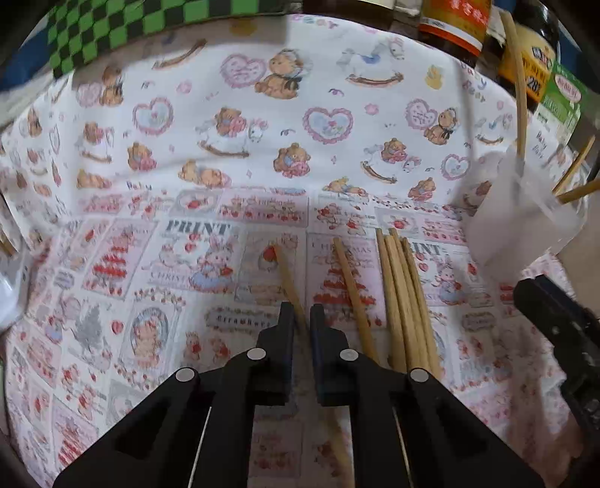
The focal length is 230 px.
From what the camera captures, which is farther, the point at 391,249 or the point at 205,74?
the point at 391,249

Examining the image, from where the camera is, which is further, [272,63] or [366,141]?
[366,141]

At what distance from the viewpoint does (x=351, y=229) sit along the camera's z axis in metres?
0.177

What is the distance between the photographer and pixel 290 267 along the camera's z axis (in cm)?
15.1

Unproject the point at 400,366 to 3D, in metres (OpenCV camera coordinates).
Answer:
(0.059, 0.068, 0.113)

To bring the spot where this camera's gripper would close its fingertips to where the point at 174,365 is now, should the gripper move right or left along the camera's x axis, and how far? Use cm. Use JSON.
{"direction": "left", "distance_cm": 7.0}

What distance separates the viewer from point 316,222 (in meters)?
0.178

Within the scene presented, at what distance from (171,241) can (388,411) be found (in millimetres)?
168

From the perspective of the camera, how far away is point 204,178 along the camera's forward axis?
18.5 centimetres

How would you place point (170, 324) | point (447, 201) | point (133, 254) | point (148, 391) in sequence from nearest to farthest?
point (148, 391)
point (170, 324)
point (133, 254)
point (447, 201)

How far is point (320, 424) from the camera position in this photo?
0.094 metres

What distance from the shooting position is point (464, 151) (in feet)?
0.522

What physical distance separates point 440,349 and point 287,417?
10.6 centimetres

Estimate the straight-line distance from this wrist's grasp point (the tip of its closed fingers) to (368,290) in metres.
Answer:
0.049

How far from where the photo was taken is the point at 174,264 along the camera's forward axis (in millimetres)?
144

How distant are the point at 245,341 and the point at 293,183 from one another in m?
0.136

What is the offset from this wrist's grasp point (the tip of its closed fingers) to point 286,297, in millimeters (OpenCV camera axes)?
(-7, -6, 8)

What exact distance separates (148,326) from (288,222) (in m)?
0.124

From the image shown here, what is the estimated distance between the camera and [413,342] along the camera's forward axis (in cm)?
12.1

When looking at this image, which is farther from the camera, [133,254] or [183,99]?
[133,254]

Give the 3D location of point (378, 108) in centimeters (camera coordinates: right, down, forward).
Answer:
(5.8, -10.3, 13.7)

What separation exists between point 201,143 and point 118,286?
125 millimetres

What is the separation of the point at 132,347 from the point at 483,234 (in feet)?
0.941

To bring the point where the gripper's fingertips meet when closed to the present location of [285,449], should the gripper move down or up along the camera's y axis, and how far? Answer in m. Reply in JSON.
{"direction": "down", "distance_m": 0.066}

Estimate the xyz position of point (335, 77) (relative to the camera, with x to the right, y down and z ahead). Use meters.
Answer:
(0.024, -0.114, 0.120)

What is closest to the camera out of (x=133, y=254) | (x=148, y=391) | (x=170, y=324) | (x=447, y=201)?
(x=148, y=391)

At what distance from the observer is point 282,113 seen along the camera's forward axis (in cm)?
14.2
